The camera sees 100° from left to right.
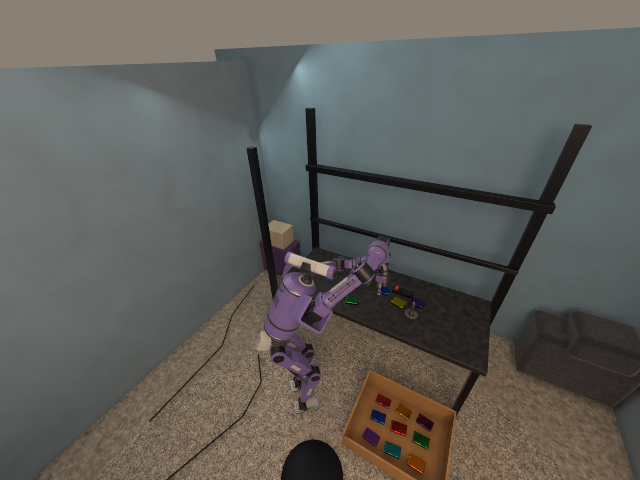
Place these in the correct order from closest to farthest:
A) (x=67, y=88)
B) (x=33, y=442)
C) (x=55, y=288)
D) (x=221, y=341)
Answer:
(x=67, y=88) → (x=55, y=288) → (x=33, y=442) → (x=221, y=341)

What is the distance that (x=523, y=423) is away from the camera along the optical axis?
2155 mm

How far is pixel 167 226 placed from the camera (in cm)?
234.6

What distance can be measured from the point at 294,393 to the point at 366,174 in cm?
202.5

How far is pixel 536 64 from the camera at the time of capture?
5.575ft

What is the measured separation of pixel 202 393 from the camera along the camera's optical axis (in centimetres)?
241.0

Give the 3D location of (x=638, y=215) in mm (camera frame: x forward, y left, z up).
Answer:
(1819, -2146, 165)

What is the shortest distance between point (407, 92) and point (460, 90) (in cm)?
37.8

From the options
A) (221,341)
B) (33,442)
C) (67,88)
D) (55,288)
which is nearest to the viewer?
(67,88)

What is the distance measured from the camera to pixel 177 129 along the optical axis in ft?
7.22

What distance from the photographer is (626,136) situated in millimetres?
1665

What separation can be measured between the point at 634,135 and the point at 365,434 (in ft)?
8.81

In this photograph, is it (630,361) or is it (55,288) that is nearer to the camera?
(55,288)

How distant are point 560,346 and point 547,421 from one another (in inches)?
24.10

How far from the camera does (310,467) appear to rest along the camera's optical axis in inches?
75.48

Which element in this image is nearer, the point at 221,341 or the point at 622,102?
the point at 622,102

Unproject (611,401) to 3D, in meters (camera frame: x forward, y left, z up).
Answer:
(2.174, -2.347, -1.300)

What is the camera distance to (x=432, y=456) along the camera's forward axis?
6.502ft

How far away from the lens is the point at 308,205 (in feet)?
10.53

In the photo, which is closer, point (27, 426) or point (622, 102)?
point (622, 102)

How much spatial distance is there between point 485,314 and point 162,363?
9.791 ft

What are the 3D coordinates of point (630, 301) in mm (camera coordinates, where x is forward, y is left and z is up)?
(2091, -2404, -476)

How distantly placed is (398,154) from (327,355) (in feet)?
6.65
